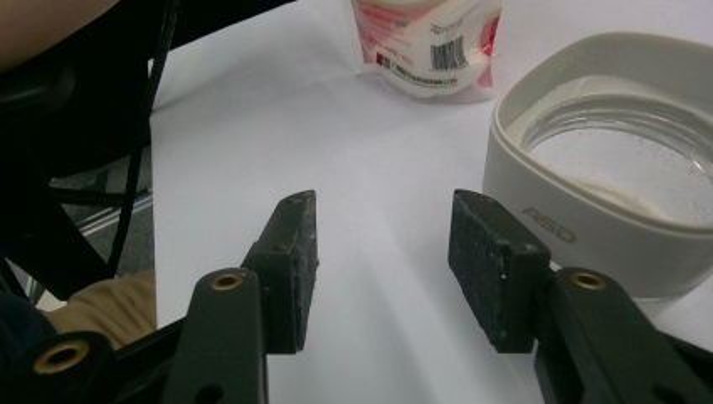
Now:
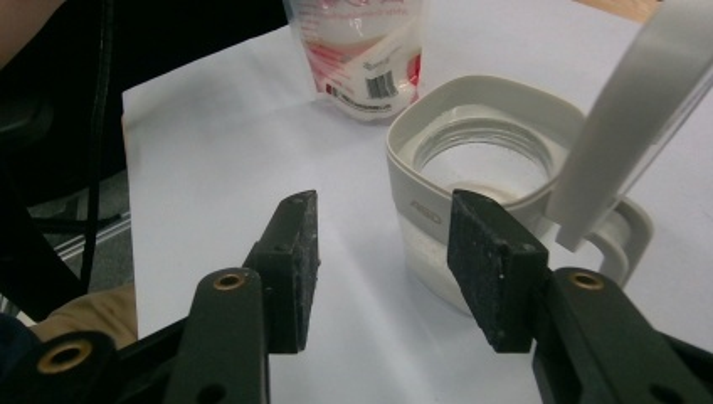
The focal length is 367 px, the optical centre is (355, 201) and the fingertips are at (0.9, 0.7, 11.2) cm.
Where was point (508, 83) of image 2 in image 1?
[672, 43]
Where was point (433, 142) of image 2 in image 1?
[542, 123]
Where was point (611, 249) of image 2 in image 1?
out of view
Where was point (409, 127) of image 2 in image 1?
[520, 101]
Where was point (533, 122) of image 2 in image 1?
[702, 101]
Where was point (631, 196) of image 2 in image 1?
out of view
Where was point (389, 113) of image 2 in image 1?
[454, 89]
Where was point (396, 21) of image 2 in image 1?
out of view
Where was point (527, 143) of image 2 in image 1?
[682, 132]
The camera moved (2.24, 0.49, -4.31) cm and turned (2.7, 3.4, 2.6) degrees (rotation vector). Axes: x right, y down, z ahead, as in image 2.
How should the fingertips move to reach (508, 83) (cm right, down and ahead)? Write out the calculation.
In image 1: (672, 43)
Lens distortion: small
Without the rotation = (672, 43) rotated by (-2.7, -3.4, -2.6) degrees = (624, 57)
Parallax in x = 624 − 508 = 116 px
Pixels from centre = 624 − 355 = 269 px
Depth = (focal length × move right − pixels from centre × move ahead) / parallax = (367 × 2.24 − 269 × (-4.31)) / 116 = (822.08 − (-1159.39)) / 116 = 1981.47 / 116 = 17.1 cm
Right of the camera = (x − centre x) × depth / focal length = (508 − 355) × 17.1 / 367 = 7.1 cm
Down from the camera = (y − centre y) × depth / focal length = (83 − 201) × 17.1 / 367 = -5.5 cm
From the fingertips = (right, down, depth) − fingertips = (7.1, -5.5, 17.1) − (0.9, 0.7, 11.2) = (6.2, -6.2, 5.9) cm
Between the fingers? no
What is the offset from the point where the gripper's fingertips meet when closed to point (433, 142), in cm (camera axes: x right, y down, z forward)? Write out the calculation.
In image 1: (542, 123)
Lens distortion: small
Without the rotation = (542, 123) rotated by (-2.7, -3.4, -2.6) degrees = (511, 135)
Parallax in x = 511 − 433 = 78 px
Pixels from centre = 511 − 355 = 156 px
Depth = (focal length × move right − pixels from centre × move ahead) / parallax = (367 × 2.24 − 156 × (-4.31)) / 78 = (822.08 − (-672.36)) / 78 = 1494.44 / 78 = 19.2 cm
Right of the camera = (x − centre x) × depth / focal length = (433 − 355) × 19.2 / 367 = 4.1 cm
Down from the camera = (y − centre y) × depth / focal length = (142 − 201) × 19.2 / 367 = -3.1 cm
From the fingertips = (right, down, depth) − fingertips = (4.1, -3.1, 19.2) − (0.9, 0.7, 11.2) = (3.2, -3.8, 8.0) cm
Between the fingers? no
